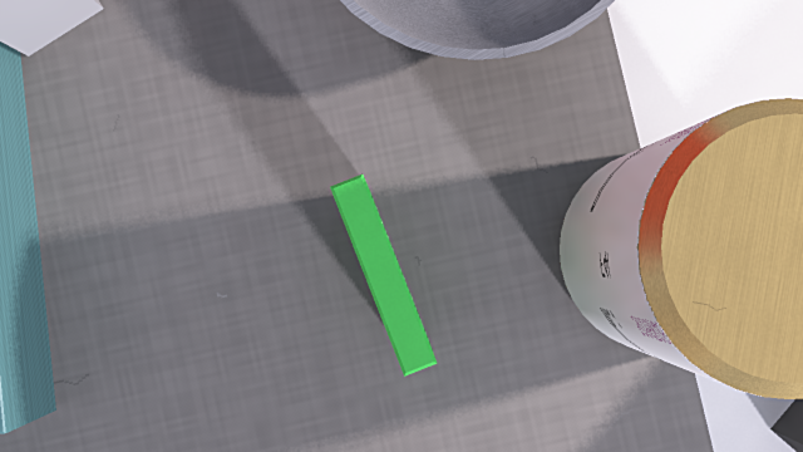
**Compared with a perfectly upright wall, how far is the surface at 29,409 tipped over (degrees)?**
0

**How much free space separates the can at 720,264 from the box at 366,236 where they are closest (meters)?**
0.048

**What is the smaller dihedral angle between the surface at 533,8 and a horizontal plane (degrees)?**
48

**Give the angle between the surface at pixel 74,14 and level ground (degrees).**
90

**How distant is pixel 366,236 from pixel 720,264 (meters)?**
0.094

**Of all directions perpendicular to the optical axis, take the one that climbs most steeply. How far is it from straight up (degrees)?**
88

